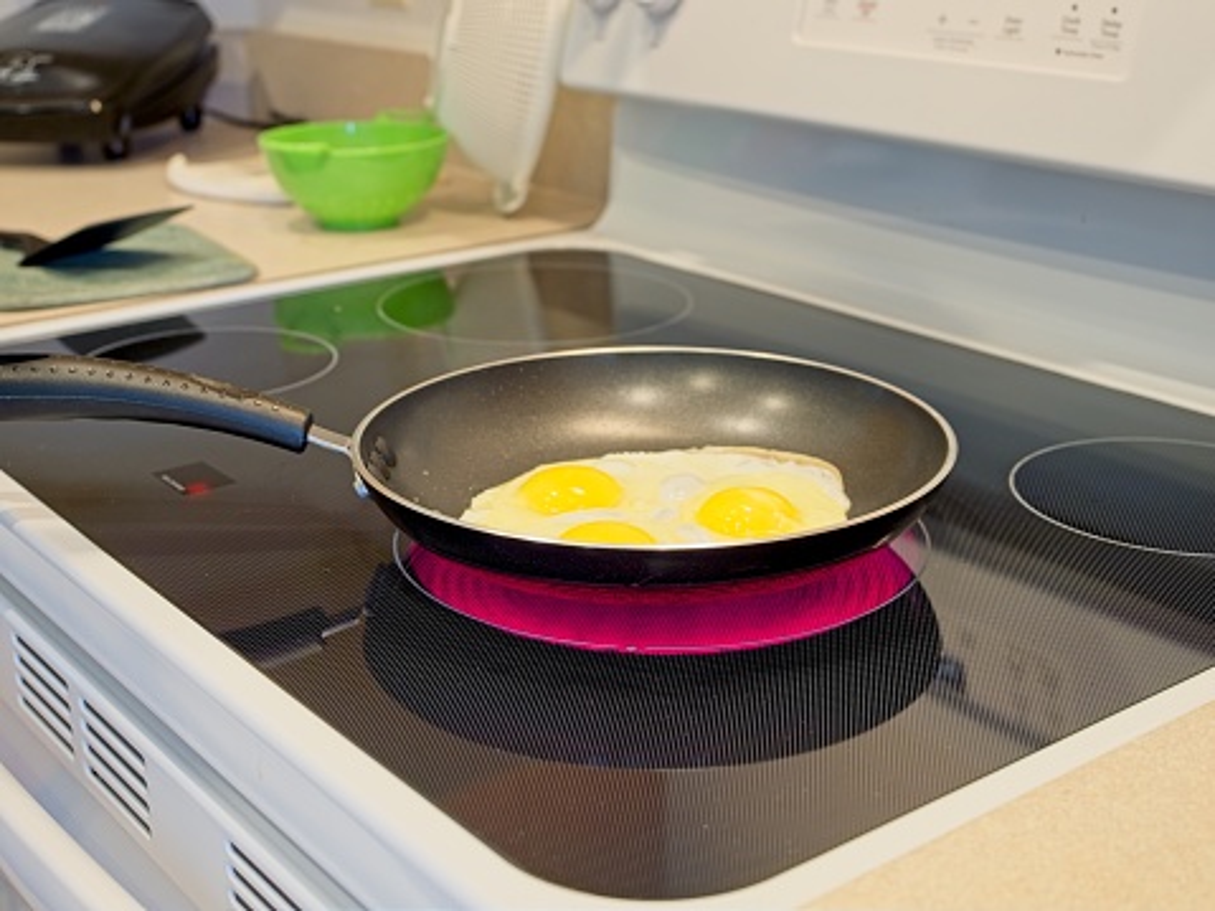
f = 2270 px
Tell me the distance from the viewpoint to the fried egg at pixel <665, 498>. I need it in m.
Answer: 0.963
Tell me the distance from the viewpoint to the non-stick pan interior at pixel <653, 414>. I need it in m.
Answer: 1.054
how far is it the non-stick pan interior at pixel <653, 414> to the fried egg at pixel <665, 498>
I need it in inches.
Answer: 3.9
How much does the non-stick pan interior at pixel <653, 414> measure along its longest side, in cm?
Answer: 26.2
